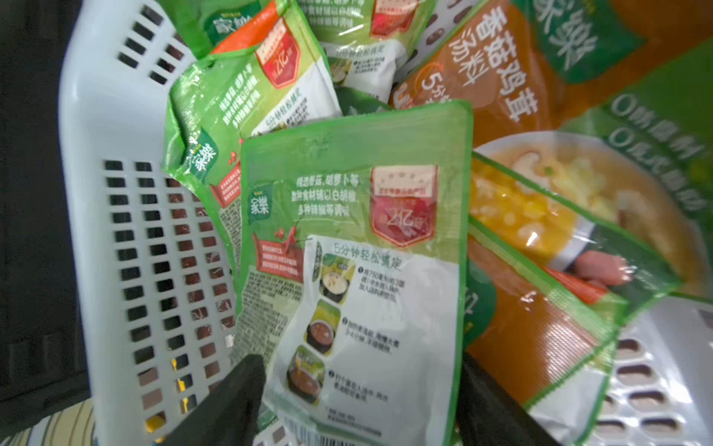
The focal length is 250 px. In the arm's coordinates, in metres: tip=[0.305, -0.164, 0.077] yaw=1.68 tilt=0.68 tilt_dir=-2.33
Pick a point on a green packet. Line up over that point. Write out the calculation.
Green packet: pixel (352, 281)
Going straight down, the gripper lands at: (356, 363)
Offset right in the picture ≈ 0.003 m
Offset up in the picture ≈ 0.031 m
Picture right, in the arm's axes = (cos(yaw), sin(yaw)) = (cos(1.68), sin(1.68)) = (-0.109, 0.994)
Picture up, in the arm's axes = (-sin(yaw), cos(yaw)) = (-0.994, -0.109)
Move = offset right * picture right + offset up * picture up = 0.003 * (-0.109, 0.994) + 0.031 * (-0.994, -0.109) = (-0.031, 0.000) m
Goal = tip + move = (0.305, -0.164) + (-0.031, 0.000) = (0.274, -0.164) m
Length of the move = sqrt((-0.031)^2 + 0.000^2) = 0.031 m
Already lined up (within 0.02 m)? 0.031 >= 0.02, so no
